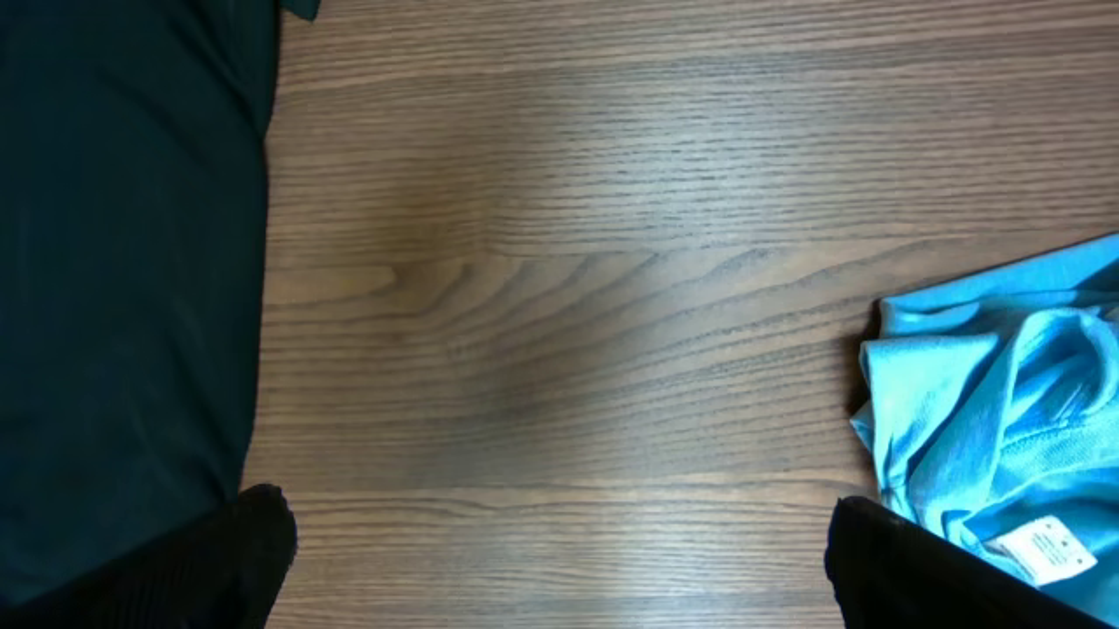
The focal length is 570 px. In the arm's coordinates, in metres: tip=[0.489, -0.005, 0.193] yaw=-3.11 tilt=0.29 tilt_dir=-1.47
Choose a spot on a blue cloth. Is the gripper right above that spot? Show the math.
Blue cloth: pixel (985, 421)
Going straight down, the gripper lands at: (567, 319)
Error right in the image ~ 0.200 m
Error up in the image ~ -0.041 m
Image right, in the arm's axes = (cos(yaw), sin(yaw)) = (cos(-3.11), sin(-3.11)) = (-1.000, -0.032)
Image up, in the arm's axes = (-sin(yaw), cos(yaw)) = (0.032, -1.000)
Move = error right * image right + error up * image up = 0.200 * (-1.000, -0.032) + (-0.041) * (0.032, -1.000) = (-0.201, 0.035) m
Goal = tip + move = (0.489, -0.005) + (-0.201, 0.035) = (0.288, 0.030) m
Distance to move = sqrt((-0.201)**2 + 0.035**2) = 0.204 m
Lined up (within 0.02 m)? 0.204 >= 0.02, so no
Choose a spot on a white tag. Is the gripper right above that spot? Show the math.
White tag: pixel (1039, 544)
Going straight down, the gripper lands at: (567, 319)
Error right in the image ~ 0.245 m
Error up in the image ~ -0.110 m
Image right, in the arm's axes = (cos(yaw), sin(yaw)) = (cos(-3.11), sin(-3.11)) = (-1.000, -0.032)
Image up, in the arm's axes = (-sin(yaw), cos(yaw)) = (0.032, -1.000)
Move = error right * image right + error up * image up = 0.245 * (-1.000, -0.032) + (-0.110) * (0.032, -1.000) = (-0.249, 0.102) m
Goal = tip + move = (0.489, -0.005) + (-0.249, 0.102) = (0.240, 0.097) m
Distance to move = sqrt((-0.249)**2 + 0.102**2) = 0.269 m
Lined up (within 0.02 m)? 0.269 >= 0.02, so no
